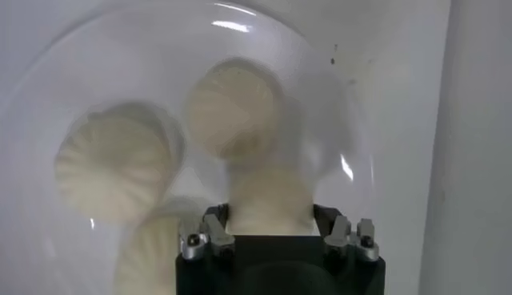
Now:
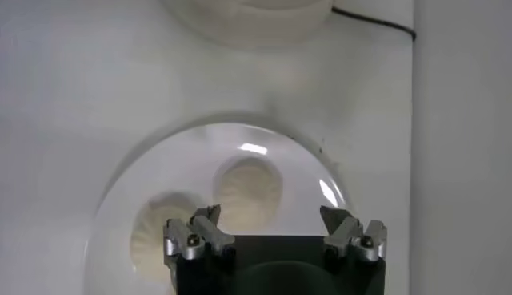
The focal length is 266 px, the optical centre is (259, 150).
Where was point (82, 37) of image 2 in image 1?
out of view
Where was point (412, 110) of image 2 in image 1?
[448, 21]
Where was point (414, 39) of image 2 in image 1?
out of view
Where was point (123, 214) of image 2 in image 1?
[49, 128]
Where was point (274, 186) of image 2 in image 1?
[271, 103]
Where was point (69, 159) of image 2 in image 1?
out of view
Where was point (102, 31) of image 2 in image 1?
out of view
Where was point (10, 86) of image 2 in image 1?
out of view
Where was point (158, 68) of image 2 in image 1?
out of view
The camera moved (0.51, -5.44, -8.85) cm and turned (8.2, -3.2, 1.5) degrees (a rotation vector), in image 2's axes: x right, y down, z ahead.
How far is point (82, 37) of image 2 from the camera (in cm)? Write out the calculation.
Match in image 1: out of view, so can't triangulate
Estimated depth ~ 32.4 cm
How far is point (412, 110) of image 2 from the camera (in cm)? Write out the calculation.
Match in image 1: (448, 21)
Lens distortion: small
With the camera's turn undone = (448, 21) rotated by (-8.2, 3.2, -1.5) degrees = (456, 56)
Disparity in y = 56 - 110 = -54 px
Pixels from centre = 56 - 150 = -94 px
Depth = (focal length * move down - pixels from centre * move ahead) / disparity = (266 * (-5.44) - (-94) * (-8.85)) / (-54) = (-1447.04 - 831.9) / (-54) = -2278.94 / (-54) = 42.2 cm
